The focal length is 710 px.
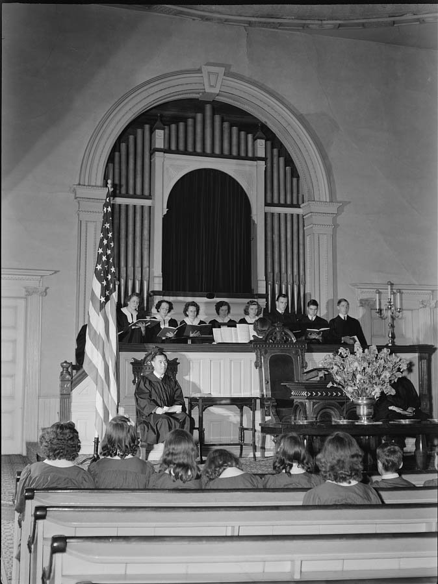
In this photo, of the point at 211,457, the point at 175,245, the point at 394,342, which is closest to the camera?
the point at 211,457

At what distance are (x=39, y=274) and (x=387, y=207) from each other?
608 centimetres

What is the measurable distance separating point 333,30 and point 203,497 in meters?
10.7

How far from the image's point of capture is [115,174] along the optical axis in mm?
12062

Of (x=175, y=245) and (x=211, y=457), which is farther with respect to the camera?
(x=175, y=245)

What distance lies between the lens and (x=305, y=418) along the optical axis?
23.4ft

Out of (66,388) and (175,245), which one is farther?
(175,245)

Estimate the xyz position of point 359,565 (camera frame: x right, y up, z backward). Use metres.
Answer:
(0.51, -1.00, -2.57)

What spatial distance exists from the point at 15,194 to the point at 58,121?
4.45 feet

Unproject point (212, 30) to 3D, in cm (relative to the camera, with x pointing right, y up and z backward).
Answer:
(-11, 440, -1187)

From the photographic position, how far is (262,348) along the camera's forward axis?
848 cm

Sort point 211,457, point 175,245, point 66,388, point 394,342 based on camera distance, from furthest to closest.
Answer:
point 175,245, point 394,342, point 66,388, point 211,457

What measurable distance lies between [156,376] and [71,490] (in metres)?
4.33

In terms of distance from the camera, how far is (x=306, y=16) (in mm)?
11906

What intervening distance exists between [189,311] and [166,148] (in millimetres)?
3686

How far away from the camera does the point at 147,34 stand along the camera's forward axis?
1155 centimetres

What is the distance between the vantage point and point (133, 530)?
2.89 metres

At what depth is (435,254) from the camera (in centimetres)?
1225

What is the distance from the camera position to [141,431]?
24.0 ft

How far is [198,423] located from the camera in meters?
8.10

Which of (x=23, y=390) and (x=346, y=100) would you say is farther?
(x=346, y=100)

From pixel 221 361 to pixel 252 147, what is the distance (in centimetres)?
547

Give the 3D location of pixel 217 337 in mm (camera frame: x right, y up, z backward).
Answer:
(-20, -571, -8805)
